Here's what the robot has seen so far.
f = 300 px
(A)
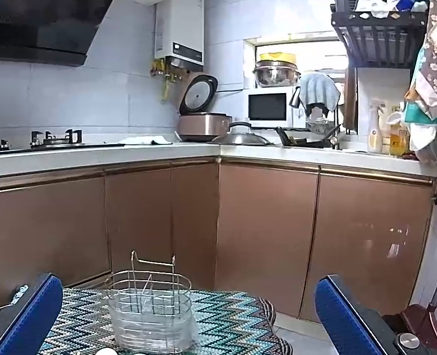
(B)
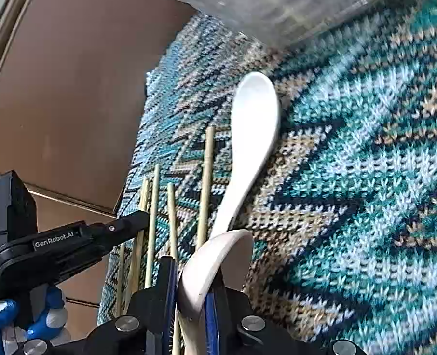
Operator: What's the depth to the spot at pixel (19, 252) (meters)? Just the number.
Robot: 0.19
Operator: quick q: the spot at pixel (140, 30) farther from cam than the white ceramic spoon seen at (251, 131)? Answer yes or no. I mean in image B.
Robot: Yes
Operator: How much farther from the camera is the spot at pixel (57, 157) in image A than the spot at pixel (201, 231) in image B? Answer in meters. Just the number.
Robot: 0.47
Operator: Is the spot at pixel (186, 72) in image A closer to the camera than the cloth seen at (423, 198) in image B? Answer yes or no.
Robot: No
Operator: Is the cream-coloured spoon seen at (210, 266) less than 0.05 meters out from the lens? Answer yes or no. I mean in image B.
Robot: No
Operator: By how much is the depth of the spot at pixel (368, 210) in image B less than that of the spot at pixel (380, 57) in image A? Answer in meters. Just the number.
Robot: 1.12
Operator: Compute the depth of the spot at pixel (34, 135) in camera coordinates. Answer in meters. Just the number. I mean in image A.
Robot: 0.89
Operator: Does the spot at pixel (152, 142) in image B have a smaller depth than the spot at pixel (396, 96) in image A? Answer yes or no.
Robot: Yes
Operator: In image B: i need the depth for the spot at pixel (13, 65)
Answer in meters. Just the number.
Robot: 0.38
